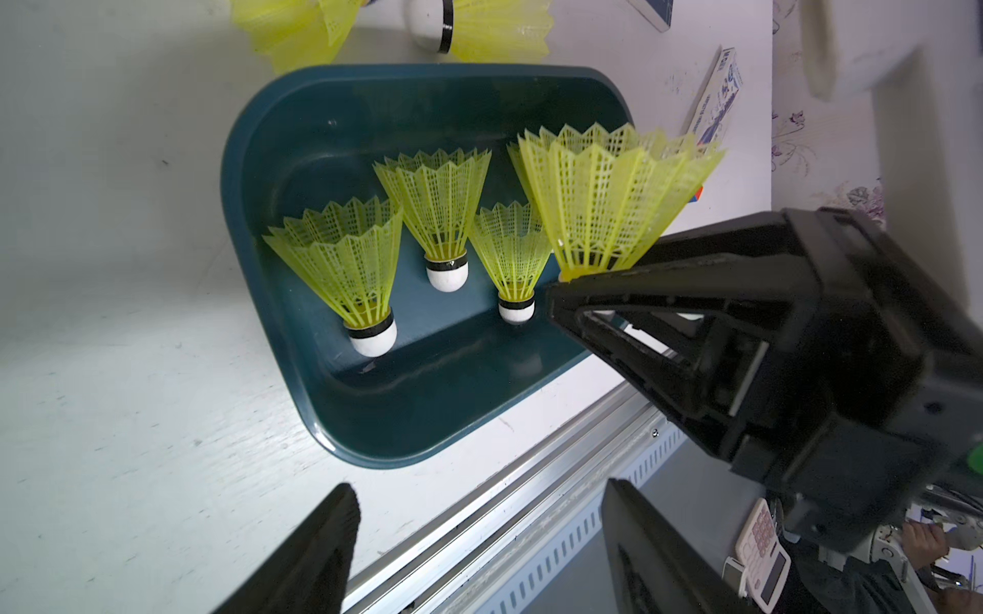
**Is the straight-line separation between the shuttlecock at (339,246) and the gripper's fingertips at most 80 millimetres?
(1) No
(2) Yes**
1

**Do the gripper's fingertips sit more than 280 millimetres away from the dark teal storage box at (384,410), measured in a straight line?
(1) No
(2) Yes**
1

